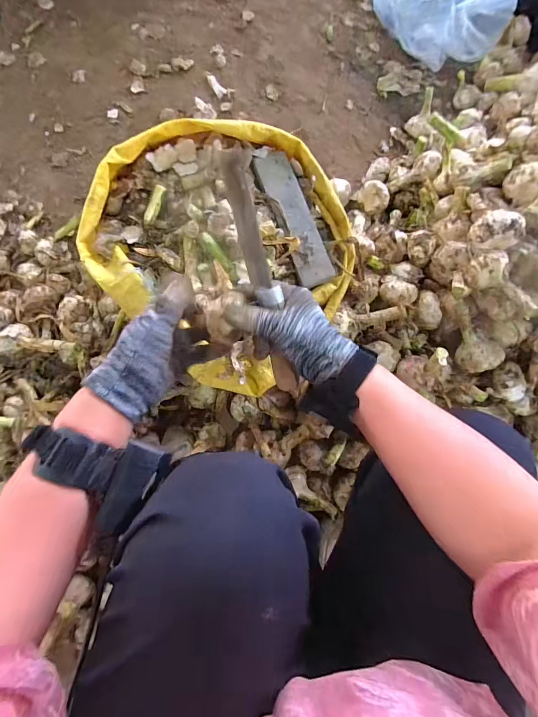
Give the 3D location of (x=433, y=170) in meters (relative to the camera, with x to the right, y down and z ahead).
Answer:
(0.288, -0.331, 0.581)

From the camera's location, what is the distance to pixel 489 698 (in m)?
0.275

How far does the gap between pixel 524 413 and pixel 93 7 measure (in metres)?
1.275

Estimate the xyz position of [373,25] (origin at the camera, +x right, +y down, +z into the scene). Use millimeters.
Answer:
(236, -748, 724)

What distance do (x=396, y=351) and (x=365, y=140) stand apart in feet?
1.566

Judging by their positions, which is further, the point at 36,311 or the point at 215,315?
the point at 36,311

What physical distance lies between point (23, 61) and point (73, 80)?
12.6 cm

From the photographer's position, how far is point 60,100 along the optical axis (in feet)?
2.292

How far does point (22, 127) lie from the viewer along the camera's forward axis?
704 mm

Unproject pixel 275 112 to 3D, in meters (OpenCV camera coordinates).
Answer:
(0.014, -0.519, 0.698)

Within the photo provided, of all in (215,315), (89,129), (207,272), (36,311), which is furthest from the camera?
(89,129)

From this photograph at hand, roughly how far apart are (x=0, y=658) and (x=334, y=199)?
552mm

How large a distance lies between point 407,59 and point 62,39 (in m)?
0.746

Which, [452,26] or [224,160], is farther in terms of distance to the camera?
[452,26]

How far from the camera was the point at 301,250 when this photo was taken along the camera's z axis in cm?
46.6

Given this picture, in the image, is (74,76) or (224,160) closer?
(224,160)

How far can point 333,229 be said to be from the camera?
0.494m

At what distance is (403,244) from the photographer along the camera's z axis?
21.44 inches

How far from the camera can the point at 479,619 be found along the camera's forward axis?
10.51 inches

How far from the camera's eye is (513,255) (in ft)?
1.537

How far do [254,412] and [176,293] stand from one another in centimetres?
34.5

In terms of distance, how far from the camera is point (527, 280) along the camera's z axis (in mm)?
460

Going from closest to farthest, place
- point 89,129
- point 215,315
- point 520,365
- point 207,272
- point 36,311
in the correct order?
point 215,315
point 207,272
point 520,365
point 36,311
point 89,129
